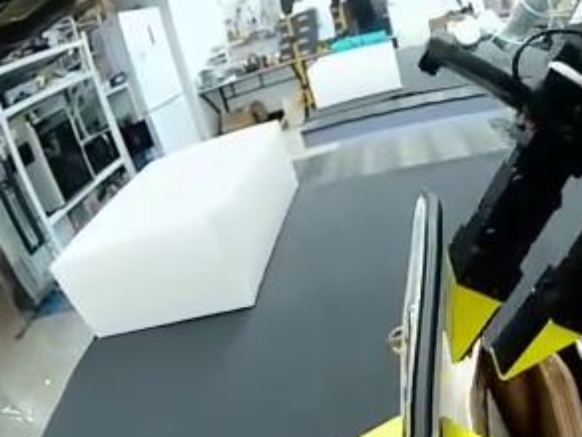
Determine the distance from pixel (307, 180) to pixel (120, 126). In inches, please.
163.0 inches

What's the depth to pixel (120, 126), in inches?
173.3 inches

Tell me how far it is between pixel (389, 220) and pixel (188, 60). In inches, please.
218.8 inches

